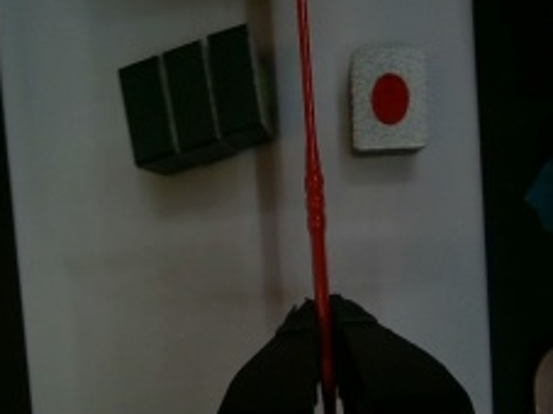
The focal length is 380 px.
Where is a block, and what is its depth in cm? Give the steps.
Location: (388, 84)
Edges: (352, 99), (425, 99)
Apparent size = 425 − 352 = 73 px
True size ≈ 3.4 cm
Distance from the camera = focal length × true size / apparent size = 380 × 3.4 / 73 = 17.7 cm
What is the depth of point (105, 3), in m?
0.200
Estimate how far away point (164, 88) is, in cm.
16.4
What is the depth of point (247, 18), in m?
0.196
